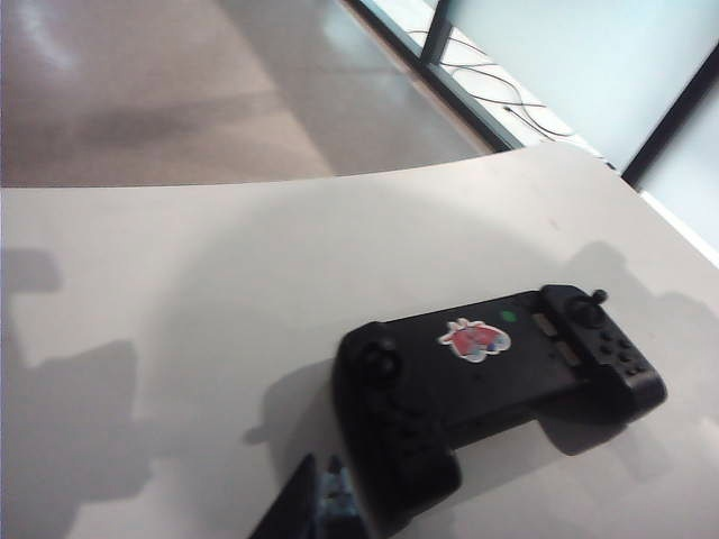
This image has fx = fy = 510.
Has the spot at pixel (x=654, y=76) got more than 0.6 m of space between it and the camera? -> Yes
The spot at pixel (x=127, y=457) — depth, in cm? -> Estimated at 26.5 cm.
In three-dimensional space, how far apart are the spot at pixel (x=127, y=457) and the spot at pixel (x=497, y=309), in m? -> Close to 0.250 m.
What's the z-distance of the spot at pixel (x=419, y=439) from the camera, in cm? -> I'd say 26.9 cm.
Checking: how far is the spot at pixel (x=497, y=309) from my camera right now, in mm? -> Maybe 368 mm.
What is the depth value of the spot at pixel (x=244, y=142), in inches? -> It's about 63.4 in away.
